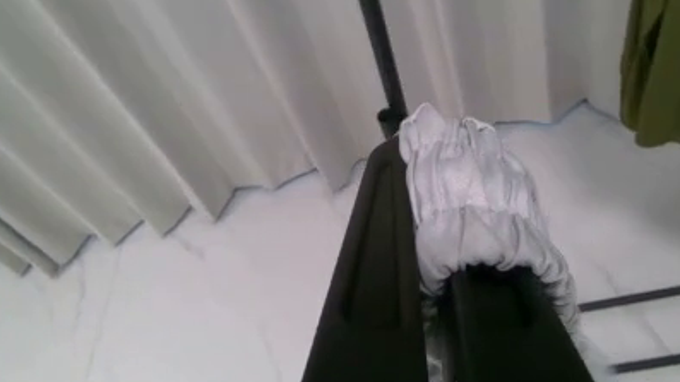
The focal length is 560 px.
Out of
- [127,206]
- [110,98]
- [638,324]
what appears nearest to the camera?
[638,324]

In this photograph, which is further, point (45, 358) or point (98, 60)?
point (45, 358)

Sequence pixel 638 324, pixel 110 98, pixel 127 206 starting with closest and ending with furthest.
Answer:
1. pixel 638 324
2. pixel 110 98
3. pixel 127 206

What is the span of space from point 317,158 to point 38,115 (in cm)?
69.1

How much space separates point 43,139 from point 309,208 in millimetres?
703

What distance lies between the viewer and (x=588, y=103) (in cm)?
152.8

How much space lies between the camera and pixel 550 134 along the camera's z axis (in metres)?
1.500

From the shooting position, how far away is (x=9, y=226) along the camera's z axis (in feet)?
5.211

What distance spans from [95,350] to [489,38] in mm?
1306

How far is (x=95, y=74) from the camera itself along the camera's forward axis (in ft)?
4.121

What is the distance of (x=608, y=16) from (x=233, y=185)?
1123 mm

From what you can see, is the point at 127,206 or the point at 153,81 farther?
the point at 127,206

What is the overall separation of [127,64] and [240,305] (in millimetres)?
659

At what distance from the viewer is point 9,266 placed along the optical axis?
173.4 cm

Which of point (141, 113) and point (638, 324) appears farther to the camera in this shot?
point (141, 113)

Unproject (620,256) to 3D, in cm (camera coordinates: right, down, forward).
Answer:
(63.6, 14.8, 122.5)

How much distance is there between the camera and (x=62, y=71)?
1281 millimetres

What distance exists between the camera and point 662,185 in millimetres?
1301

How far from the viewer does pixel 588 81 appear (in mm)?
1460

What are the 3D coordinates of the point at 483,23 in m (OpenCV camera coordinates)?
(0.343, -0.400, 1.289)

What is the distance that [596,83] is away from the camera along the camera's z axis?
1443mm

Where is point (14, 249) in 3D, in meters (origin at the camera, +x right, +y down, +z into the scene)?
(-0.936, 0.167, 1.636)

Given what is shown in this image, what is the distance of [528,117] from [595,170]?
24.0 cm
